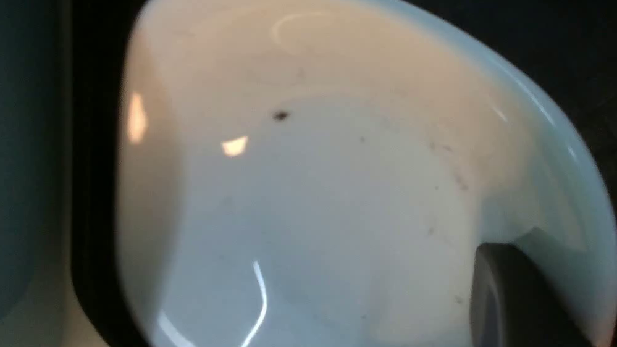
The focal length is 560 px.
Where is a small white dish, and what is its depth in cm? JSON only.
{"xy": [320, 200], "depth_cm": 14.6}
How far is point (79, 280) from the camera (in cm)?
17.1
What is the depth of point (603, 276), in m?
0.105
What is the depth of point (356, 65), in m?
0.131
